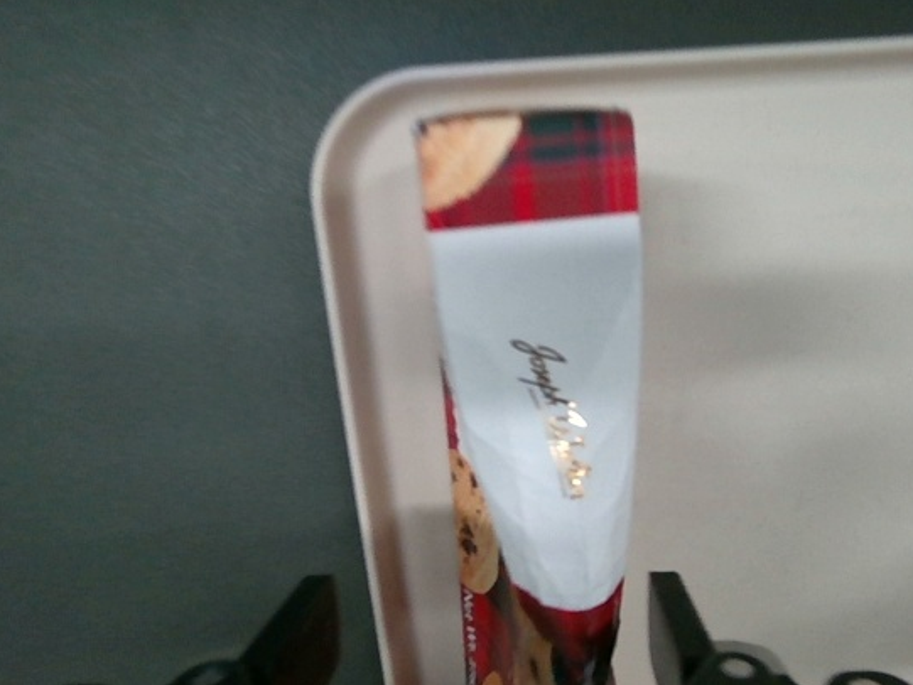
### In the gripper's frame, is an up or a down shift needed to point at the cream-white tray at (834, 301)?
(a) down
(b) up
(b) up

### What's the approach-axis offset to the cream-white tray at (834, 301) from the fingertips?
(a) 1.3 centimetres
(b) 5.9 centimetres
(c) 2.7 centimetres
(b) 5.9 centimetres

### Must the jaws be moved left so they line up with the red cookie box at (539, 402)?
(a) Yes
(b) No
(b) No

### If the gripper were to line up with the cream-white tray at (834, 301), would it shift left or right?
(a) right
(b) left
(a) right

